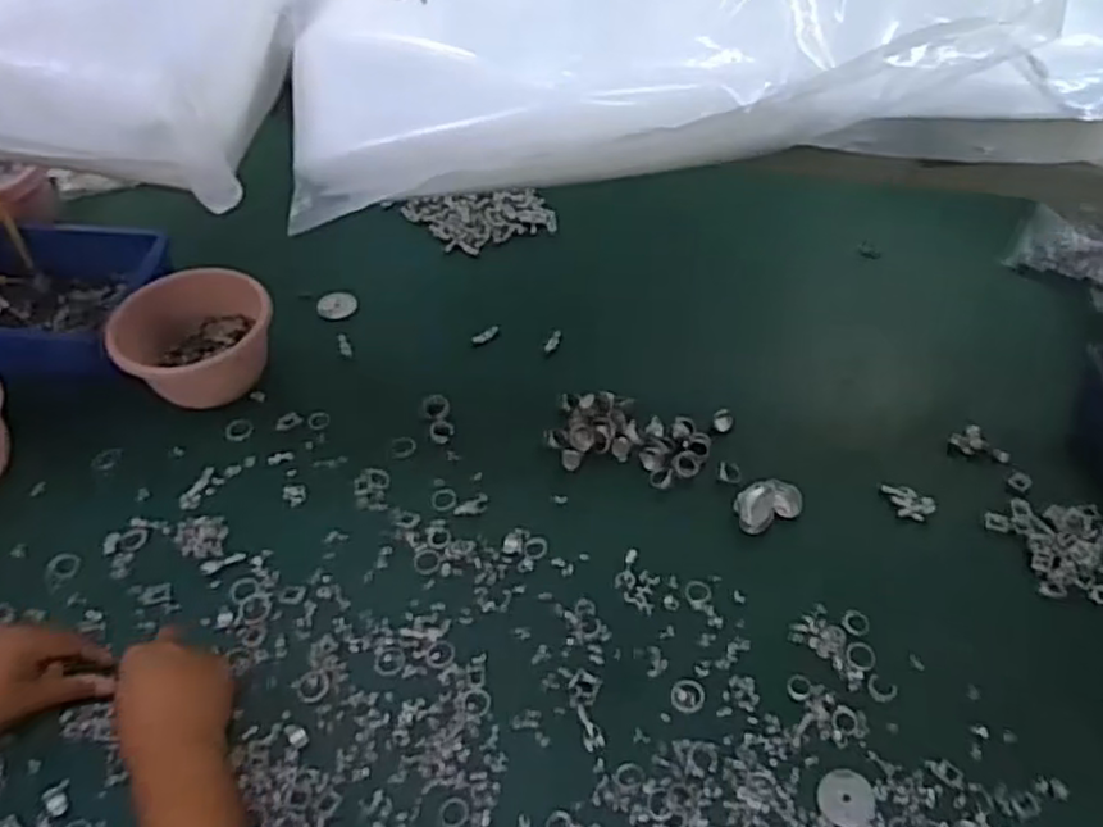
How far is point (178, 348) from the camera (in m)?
0.87
